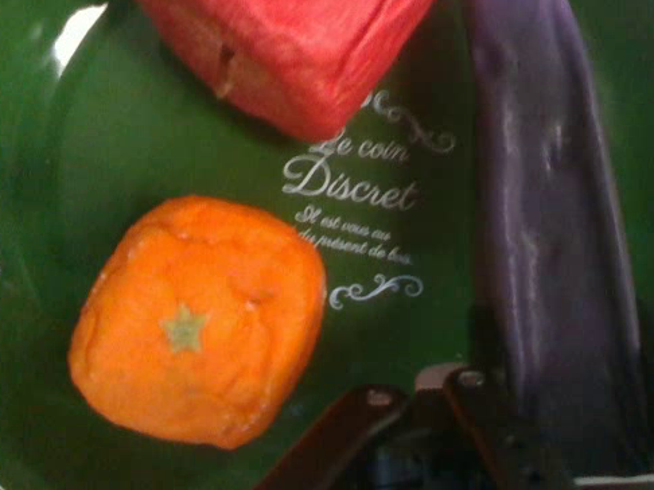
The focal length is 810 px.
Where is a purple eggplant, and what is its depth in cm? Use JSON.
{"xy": [545, 185], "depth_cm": 16.9}
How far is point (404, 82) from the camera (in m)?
0.249
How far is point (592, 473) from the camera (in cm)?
15.0
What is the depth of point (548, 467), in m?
0.104
